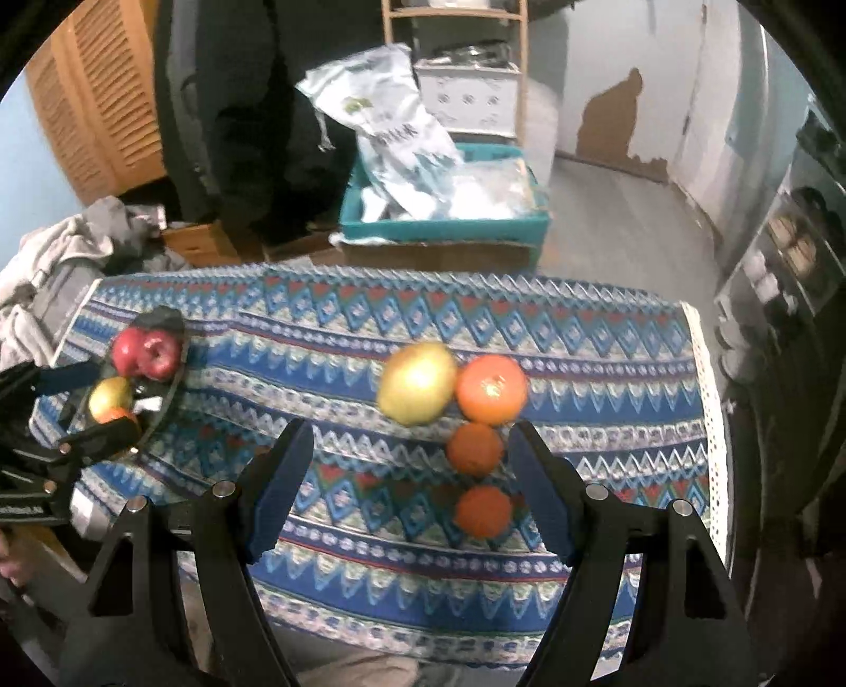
Laying a cloth over one half of the frame, right or left, which half leaves the apple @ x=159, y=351 covered?
Answer: left
Held up as a printed transparency and seen from its reverse side, which side of the orange @ x=492, y=392 would the apple be on, right or left?
Answer: right
